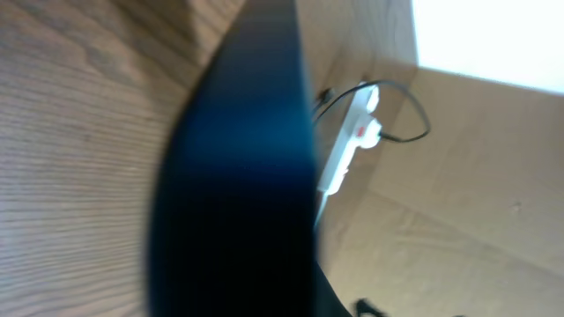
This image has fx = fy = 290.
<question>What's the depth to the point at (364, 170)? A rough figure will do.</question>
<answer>Estimated at 79 cm.</answer>
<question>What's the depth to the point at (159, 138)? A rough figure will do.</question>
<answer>Estimated at 20 cm.</answer>
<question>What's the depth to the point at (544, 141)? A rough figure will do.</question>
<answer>Estimated at 72 cm.</answer>
